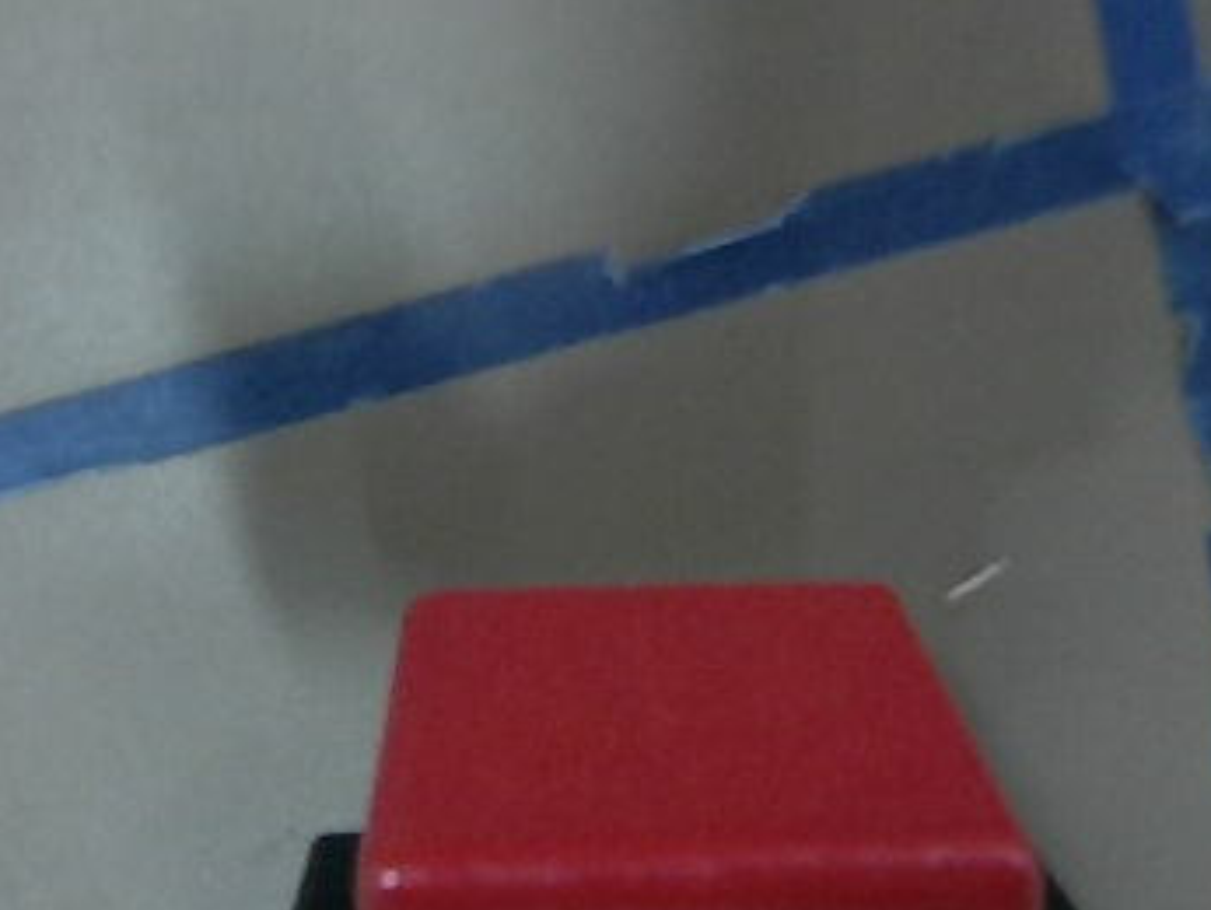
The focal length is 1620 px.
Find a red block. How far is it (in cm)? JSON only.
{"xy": [705, 880], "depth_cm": 12.2}
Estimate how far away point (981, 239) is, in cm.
17.8
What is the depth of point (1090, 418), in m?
0.184
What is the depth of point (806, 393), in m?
0.182
